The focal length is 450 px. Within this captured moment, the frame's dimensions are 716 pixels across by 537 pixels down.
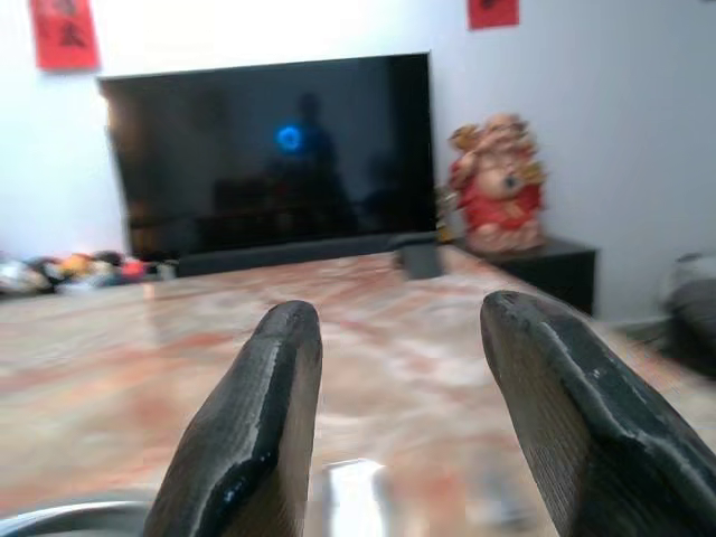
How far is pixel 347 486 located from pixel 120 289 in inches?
30.95

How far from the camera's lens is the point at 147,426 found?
36.8 cm

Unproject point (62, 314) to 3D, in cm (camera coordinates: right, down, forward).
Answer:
(-52.0, 8.8, 80.2)

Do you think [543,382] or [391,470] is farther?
[391,470]

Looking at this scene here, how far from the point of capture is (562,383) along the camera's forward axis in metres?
0.07

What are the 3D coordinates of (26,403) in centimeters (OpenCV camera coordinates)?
(-31.3, 13.1, 43.2)

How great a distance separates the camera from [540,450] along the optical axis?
0.252ft

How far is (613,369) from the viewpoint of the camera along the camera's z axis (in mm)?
66

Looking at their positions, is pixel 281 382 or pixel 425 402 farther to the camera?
pixel 425 402

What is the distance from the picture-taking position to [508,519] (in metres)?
0.24

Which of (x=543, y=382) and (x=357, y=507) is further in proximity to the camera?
(x=357, y=507)

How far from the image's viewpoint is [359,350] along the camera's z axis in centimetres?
46.5

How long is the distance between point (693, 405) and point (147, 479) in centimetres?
37.5

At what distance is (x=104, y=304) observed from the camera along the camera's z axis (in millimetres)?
829

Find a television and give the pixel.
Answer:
(269, 156)

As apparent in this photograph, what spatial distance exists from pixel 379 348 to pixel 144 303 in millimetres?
515

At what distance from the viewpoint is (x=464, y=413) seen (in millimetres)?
337

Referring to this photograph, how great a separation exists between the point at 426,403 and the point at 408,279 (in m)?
0.37
